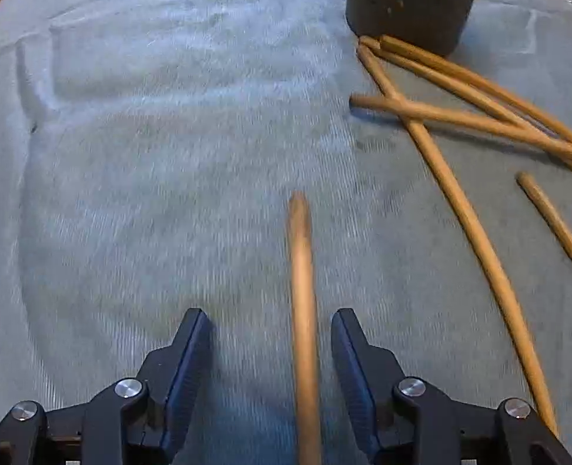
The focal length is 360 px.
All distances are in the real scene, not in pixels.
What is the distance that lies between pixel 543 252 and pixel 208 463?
171 mm

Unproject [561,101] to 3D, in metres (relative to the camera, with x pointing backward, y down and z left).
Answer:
(-0.184, -0.088, -0.192)

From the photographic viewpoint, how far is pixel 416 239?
143 millimetres

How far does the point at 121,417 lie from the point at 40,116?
7.02 inches

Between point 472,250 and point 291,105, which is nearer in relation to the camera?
point 472,250

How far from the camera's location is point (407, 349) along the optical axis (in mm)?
126

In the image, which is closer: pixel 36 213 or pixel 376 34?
pixel 36 213

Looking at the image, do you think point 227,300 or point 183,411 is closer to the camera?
point 183,411

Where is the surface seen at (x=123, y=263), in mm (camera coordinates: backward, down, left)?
(-135, 13, 65)

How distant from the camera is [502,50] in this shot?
19.8 cm

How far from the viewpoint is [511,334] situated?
12.7 centimetres

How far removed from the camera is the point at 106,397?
0.073 m

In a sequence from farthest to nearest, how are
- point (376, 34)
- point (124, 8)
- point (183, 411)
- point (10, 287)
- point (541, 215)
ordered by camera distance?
1. point (124, 8)
2. point (376, 34)
3. point (541, 215)
4. point (10, 287)
5. point (183, 411)

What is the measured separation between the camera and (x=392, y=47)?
0.573ft

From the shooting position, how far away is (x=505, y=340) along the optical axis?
0.415 ft

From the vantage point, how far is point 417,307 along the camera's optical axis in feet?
0.433

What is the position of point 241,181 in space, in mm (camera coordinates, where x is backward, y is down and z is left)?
(-150, -21, 18)

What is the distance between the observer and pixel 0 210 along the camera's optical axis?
14.2 cm

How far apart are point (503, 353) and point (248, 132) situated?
14.8cm

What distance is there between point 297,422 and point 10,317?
129 millimetres

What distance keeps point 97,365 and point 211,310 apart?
2.01 inches

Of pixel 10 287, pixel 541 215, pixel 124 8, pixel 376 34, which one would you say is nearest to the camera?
pixel 10 287

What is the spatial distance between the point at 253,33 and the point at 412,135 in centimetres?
11.0
